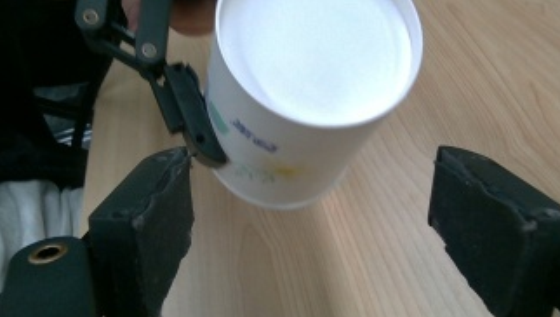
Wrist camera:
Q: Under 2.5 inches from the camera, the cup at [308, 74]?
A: no
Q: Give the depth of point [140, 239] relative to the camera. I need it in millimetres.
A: It's about 66 millimetres away.
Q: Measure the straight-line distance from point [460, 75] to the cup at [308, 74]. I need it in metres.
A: The distance is about 0.232 metres.
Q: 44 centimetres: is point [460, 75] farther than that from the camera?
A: no
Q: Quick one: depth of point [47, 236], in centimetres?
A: The camera is 29.5 centimetres from point [47, 236].
